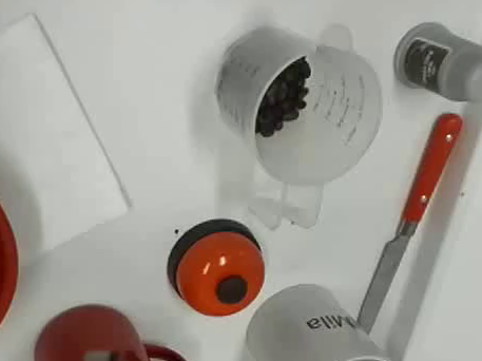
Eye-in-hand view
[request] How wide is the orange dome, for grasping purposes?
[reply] 0.068 m
